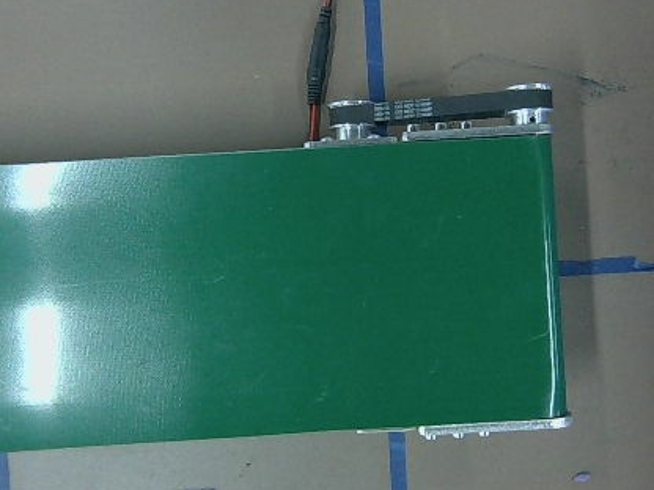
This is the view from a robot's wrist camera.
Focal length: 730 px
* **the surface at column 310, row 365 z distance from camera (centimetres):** 38.5
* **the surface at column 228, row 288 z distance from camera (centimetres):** 38.8
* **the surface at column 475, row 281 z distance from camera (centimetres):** 37.9
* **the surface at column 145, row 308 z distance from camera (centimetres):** 39.1
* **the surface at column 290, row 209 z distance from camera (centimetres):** 38.4
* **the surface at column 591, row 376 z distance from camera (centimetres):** 44.3
